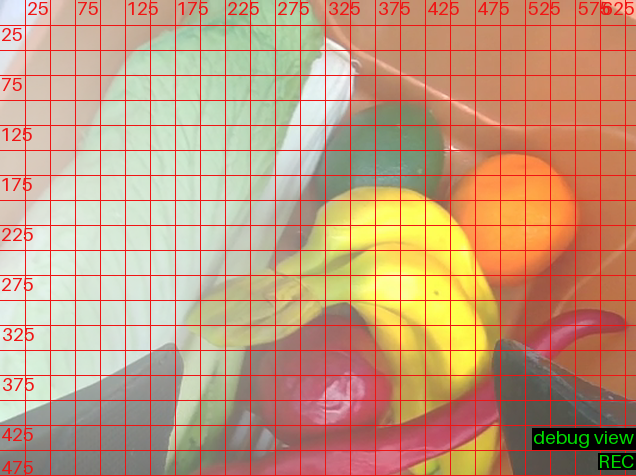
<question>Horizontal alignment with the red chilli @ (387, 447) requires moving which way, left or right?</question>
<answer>Right</answer>
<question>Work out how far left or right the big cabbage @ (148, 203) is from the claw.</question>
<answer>72 millimeters to the left</answer>
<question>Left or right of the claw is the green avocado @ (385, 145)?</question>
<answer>Right</answer>
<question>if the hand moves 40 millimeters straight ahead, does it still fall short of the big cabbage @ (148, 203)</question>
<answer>Yes</answer>
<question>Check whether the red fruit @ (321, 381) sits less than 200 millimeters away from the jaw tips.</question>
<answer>Yes</answer>
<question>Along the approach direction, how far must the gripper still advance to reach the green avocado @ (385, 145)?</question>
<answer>151 millimeters</answer>
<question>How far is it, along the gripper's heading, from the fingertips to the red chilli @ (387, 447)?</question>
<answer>17 millimeters</answer>
